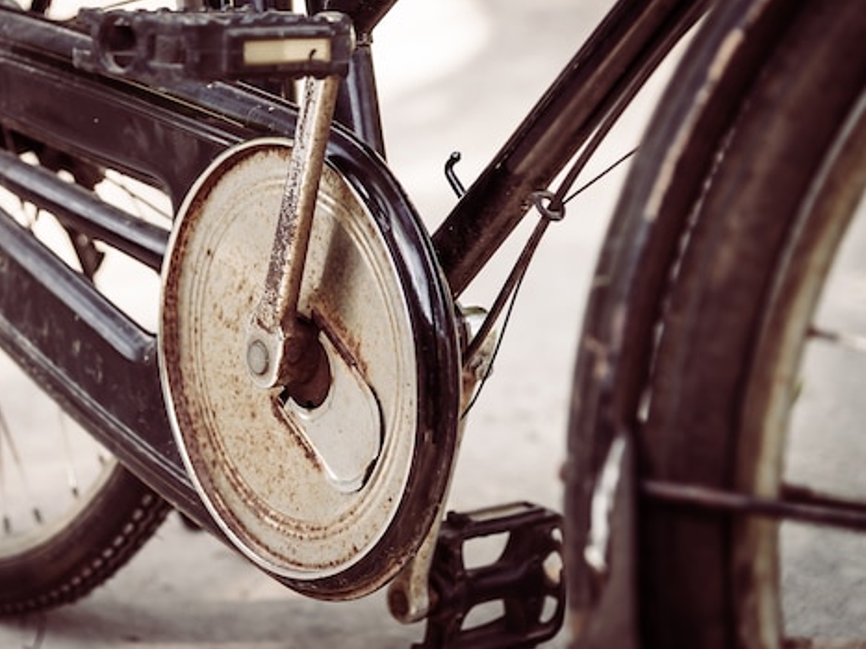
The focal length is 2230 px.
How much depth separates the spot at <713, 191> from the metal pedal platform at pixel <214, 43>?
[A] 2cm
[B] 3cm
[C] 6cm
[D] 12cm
[D]

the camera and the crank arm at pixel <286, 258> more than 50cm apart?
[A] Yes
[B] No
[A]

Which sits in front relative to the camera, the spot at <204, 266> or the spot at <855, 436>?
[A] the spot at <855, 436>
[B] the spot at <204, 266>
[B]

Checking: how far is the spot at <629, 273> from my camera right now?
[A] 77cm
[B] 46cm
[A]

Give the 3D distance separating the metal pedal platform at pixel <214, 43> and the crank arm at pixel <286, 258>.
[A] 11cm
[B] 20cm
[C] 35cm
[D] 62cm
[A]

